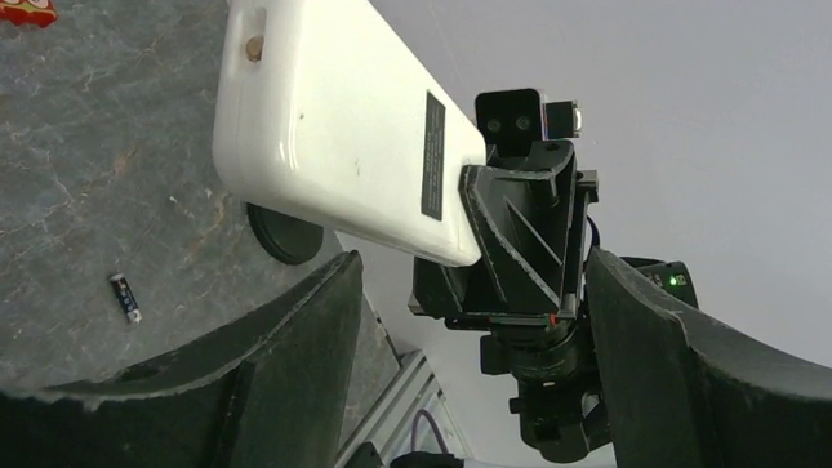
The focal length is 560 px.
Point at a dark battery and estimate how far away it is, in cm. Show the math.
Pixel: (125, 295)
Edges: (114, 274), (138, 322)
Size in the image = sqrt((138 - 114)**2 + (322 - 274)**2) = 54 px
Physical size ~ 4.4 cm
Depth = focal length * physical size / size in the image = 560 * 4.4 / 54 = 45.6 cm
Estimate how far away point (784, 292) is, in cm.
71.4
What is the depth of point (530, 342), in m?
0.31
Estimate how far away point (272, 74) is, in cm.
9.8
